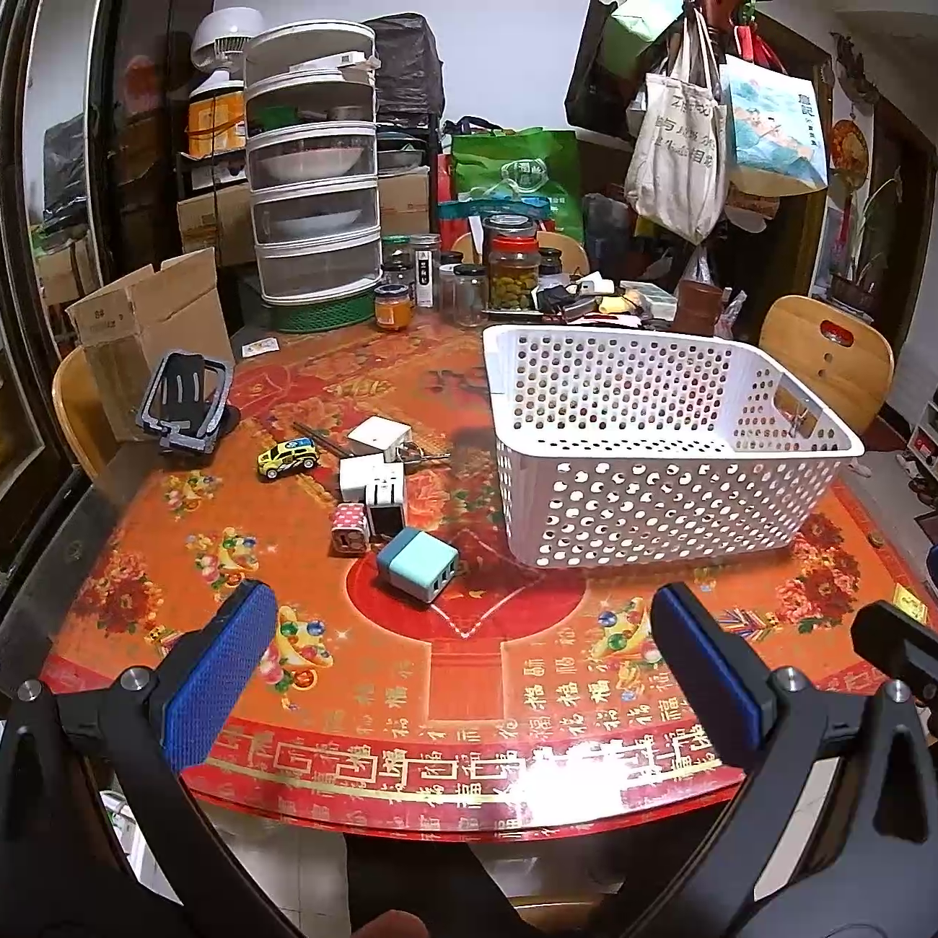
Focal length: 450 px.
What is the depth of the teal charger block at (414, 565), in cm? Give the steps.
Real size ≈ 4.6 cm
Endpoints: (401, 591), (431, 535)
Size in pixels = √((431 − 401)² + (591 − 535)²) = 64 px
Depth = focal length × real size / size in pixels = 450 × 4.6 / 64 = 32.3 cm
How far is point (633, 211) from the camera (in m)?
1.183
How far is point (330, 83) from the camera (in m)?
0.514
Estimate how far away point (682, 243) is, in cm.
98.0
